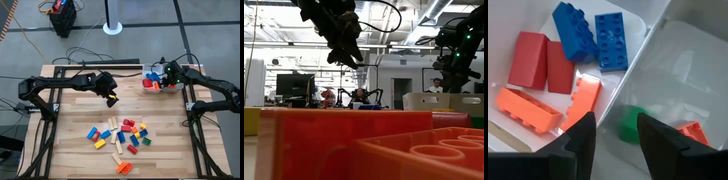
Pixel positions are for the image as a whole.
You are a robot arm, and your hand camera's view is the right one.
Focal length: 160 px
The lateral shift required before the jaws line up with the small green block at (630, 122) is 1.9cm right.
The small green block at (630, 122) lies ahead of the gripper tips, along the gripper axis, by 5.7cm.
